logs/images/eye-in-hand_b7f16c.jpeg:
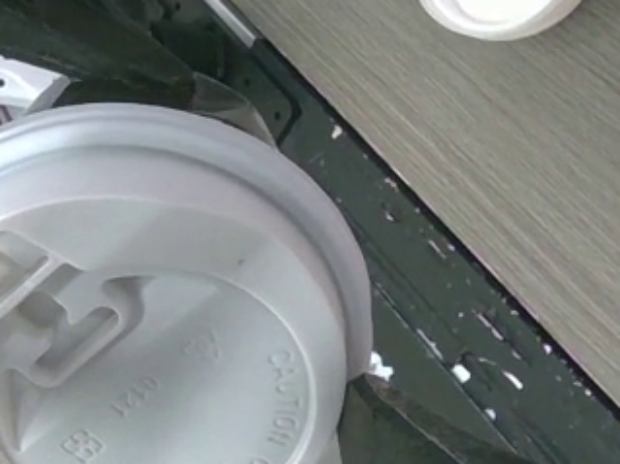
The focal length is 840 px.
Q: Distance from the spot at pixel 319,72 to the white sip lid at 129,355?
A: Around 48.0 cm, point to point.
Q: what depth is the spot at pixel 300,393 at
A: That's 14.2 cm.
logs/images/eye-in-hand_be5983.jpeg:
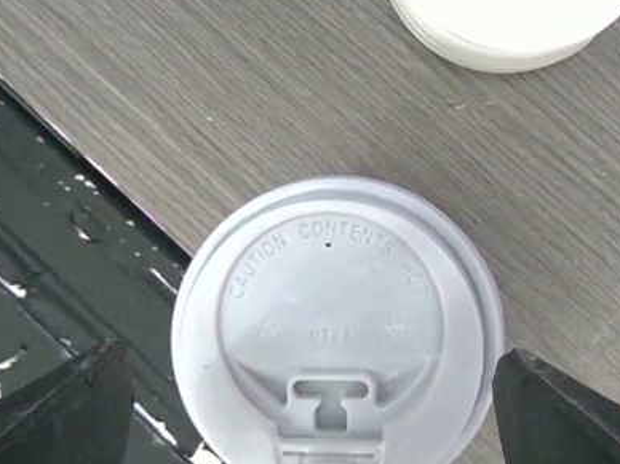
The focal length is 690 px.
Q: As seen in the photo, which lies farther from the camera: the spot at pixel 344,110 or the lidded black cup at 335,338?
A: The more distant is the spot at pixel 344,110.
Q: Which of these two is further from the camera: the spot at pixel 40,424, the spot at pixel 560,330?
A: the spot at pixel 560,330
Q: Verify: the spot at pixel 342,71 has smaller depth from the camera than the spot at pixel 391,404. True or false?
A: false
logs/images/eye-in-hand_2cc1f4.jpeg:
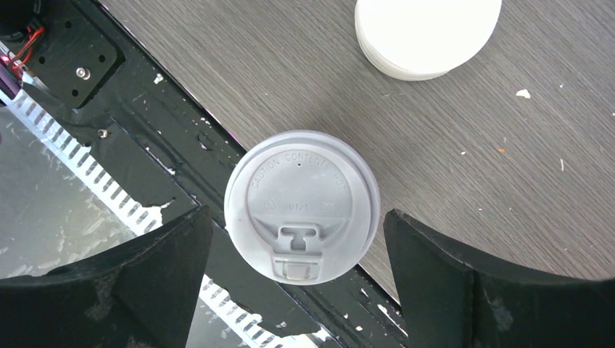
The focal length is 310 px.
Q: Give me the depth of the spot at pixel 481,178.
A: Its depth is about 25.6 cm.
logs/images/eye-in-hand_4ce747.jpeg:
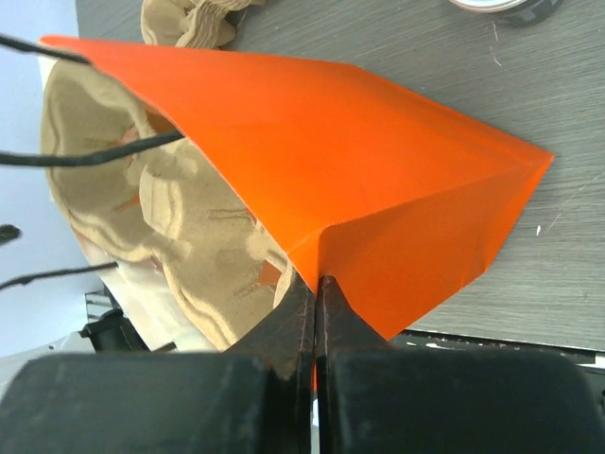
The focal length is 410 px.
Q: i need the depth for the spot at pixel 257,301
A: Looks like 20.2 cm.
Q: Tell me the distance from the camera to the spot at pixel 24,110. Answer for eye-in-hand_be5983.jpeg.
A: 29.9 cm, roughly.
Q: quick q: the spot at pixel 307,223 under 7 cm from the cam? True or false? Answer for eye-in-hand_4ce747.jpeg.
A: false
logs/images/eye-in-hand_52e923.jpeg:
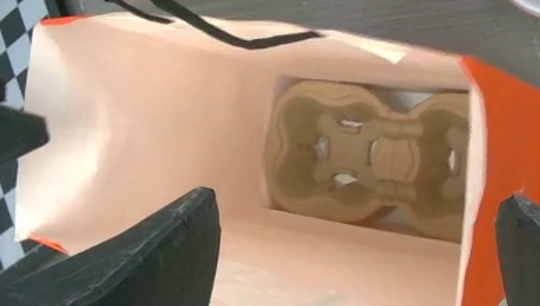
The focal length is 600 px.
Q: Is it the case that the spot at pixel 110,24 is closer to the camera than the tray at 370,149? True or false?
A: true
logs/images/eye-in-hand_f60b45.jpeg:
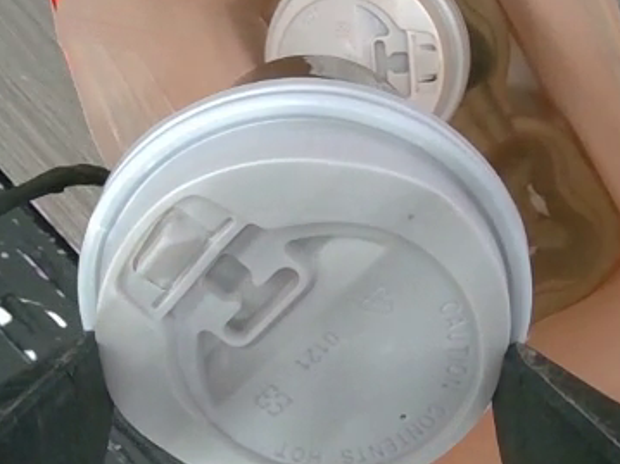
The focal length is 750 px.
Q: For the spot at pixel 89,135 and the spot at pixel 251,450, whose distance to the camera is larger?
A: The spot at pixel 89,135 is deeper.
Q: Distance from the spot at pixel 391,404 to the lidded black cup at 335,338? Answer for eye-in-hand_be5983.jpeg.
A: Approximately 2.2 cm.
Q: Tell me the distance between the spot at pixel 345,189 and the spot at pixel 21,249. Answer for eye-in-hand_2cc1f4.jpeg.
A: The distance is about 34.2 cm.
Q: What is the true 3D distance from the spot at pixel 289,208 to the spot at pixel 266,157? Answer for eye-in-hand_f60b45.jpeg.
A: roughly 0.9 cm
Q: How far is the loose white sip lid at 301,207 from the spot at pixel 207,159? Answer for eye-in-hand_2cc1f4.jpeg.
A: I get 14.7 cm.
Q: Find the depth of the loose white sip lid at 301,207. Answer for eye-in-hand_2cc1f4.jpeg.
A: The depth is 16.3 cm.
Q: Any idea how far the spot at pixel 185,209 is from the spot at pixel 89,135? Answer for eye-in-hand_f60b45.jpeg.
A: Estimated: 34.7 cm.
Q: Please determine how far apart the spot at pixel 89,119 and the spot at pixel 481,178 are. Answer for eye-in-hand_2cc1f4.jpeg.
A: 34.6 cm
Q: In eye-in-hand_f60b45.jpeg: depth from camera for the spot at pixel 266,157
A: Looks like 12.1 cm.
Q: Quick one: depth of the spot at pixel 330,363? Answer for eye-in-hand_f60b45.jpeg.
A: About 13.8 cm.
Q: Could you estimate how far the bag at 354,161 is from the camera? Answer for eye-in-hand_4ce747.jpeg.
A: I'd say 17.3 cm.
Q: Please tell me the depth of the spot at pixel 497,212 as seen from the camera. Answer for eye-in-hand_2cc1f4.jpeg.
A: That's 25.9 cm.
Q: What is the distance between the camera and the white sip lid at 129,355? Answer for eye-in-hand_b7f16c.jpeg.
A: Roughly 14.0 cm.
